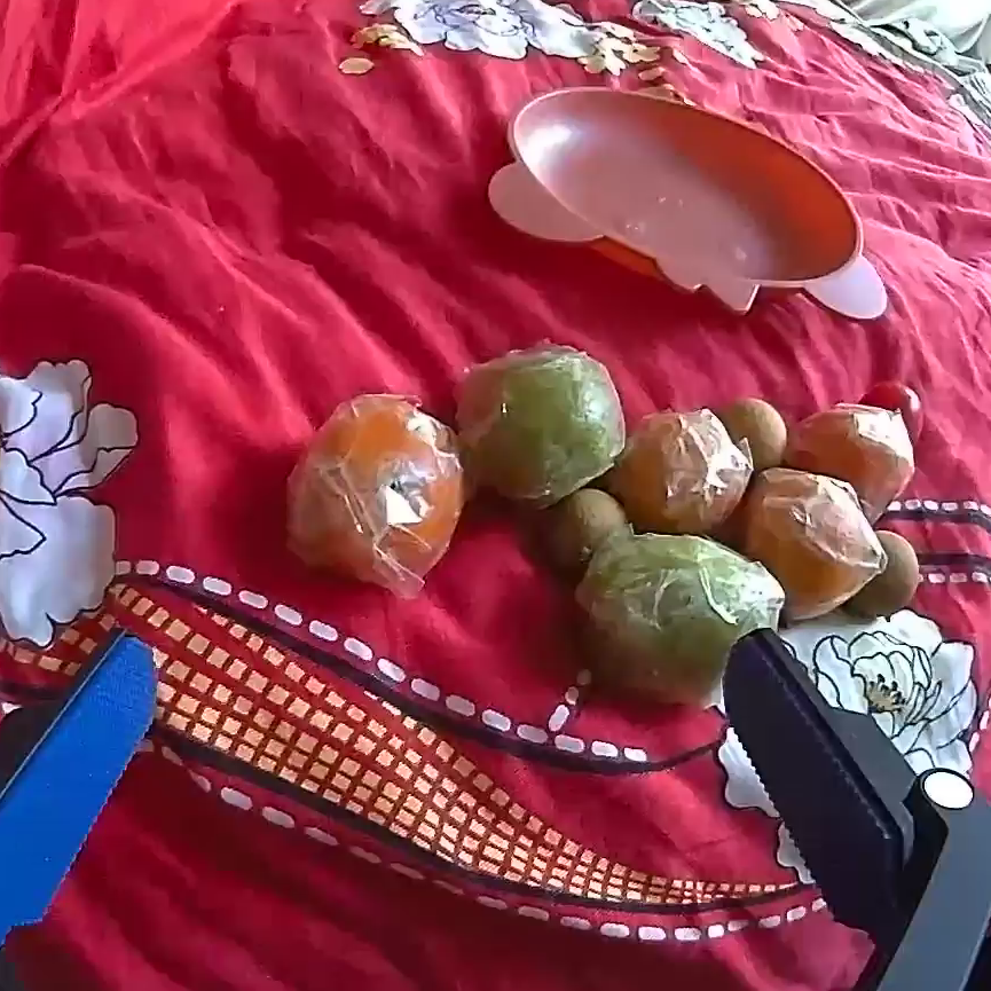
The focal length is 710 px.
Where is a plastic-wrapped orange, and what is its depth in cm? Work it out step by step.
Pixel: (376, 488)
Edges: (349, 574), (407, 399)
Apparent size = √((407 - 349)² + (574 - 399)²) = 184 px
True size ≈ 4.2 cm
Distance = focal length × true size / apparent size = 710 × 4.2 / 184 = 16.2 cm
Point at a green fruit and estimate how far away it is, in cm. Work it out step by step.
Pixel: (541, 426)
Edges: (462, 444), (620, 408)
Apparent size = √((620 - 462)² + (444 - 408)²) = 162 px
True size ≈ 4.1 cm
Distance = focal length × true size / apparent size = 710 × 4.1 / 162 = 18.0 cm
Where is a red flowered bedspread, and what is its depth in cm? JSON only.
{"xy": [401, 881], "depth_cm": 13.1}
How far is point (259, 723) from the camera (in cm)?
14.4
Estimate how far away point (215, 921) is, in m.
0.123
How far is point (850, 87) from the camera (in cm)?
43.3
